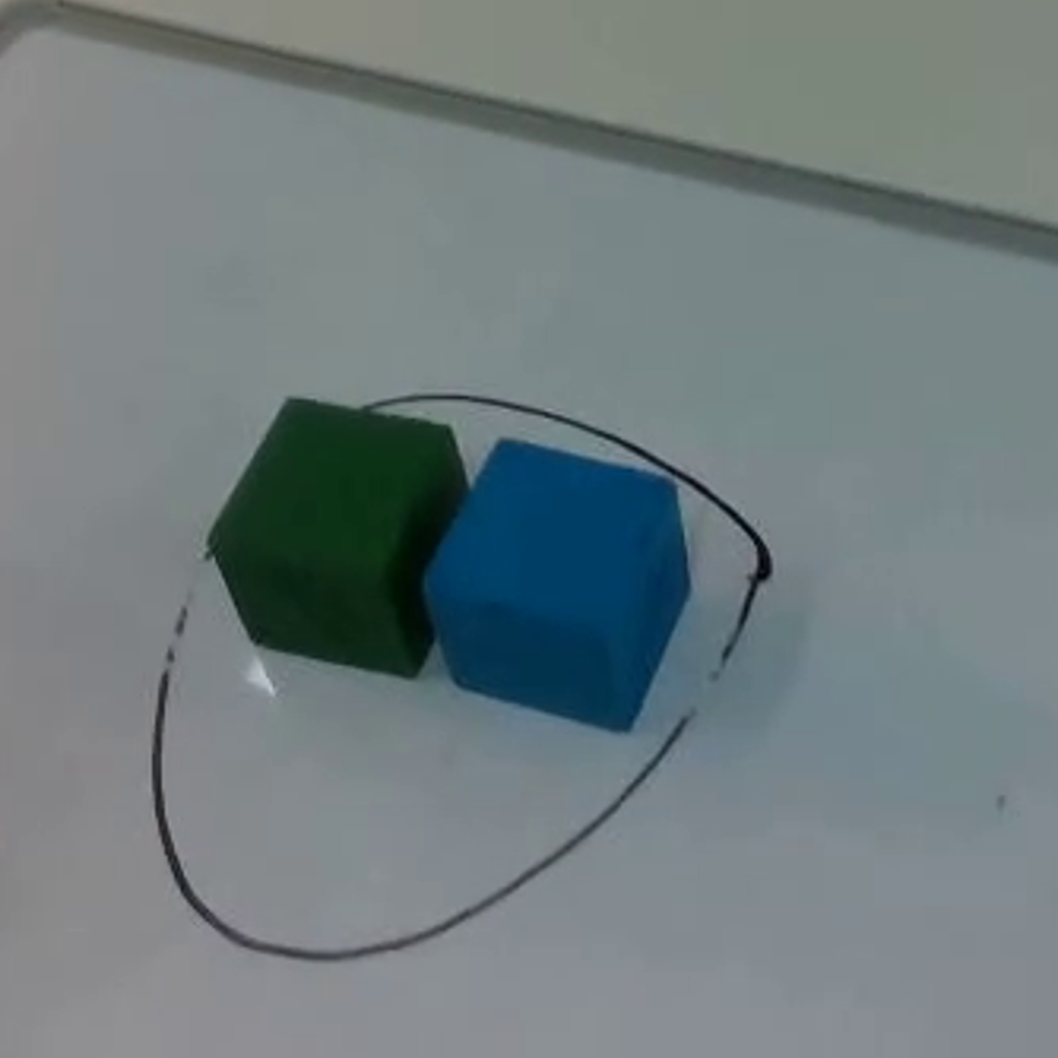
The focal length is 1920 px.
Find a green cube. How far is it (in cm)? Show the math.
Location: (337, 533)
Opposite edges: (305, 654), (361, 410)
Span in pixels = √((361 − 305)² + (654 − 410)²) = 250 px
Real span ≈ 6.5 cm
Depth = focal length × real span / span in pixels = 1920 × 6.5 / 250 = 49.9 cm
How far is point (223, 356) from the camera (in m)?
0.602
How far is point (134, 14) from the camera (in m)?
0.732
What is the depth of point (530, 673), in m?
0.482
